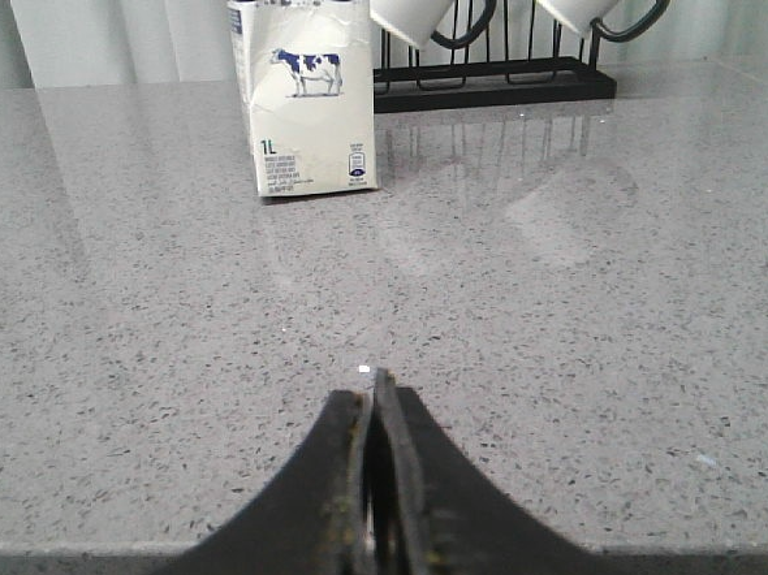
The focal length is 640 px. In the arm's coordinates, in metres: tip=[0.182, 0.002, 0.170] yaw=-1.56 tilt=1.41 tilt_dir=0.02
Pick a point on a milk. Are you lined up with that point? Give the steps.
Milk: pixel (303, 112)
Where the gripper would land if lowered vertically: below the picture
Error right in the picture ≈ -0.036 m
Error up in the picture ≈ 0.284 m
Picture right, in the arm's axes = (cos(yaw), sin(yaw)) = (cos(-1.56), sin(-1.56)) = (0.011, -1.000)
Picture up, in the arm's axes = (-sin(yaw), cos(yaw)) = (1.000, 0.011)
Move = error right * picture right + error up * picture up = -0.036 * (0.011, -1.000) + 0.284 * (1.000, 0.011) = (0.284, 0.039) m
New position = tip + move = (0.182, 0.002) + (0.284, 0.039) = (0.466, 0.041) m
Length of the move = sqrt(0.284^2 + 0.039^2) = 0.287 m
Lined up (within 0.02 m)? 0.287 >= 0.02, so no
